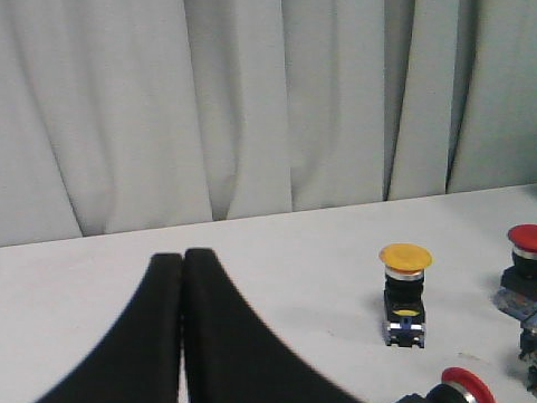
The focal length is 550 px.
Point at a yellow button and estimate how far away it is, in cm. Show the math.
Location: (405, 257)
Edge pixels: (381, 258), (433, 258)
Apparent span = 433 - 381 = 52 px
Real span ~ 3.9 cm
Distance = focal length * real span / apparent span = 550 * 3.9 / 52 = 41.2 cm
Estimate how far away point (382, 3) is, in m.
0.604
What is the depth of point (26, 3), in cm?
56.5
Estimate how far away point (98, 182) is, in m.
0.653
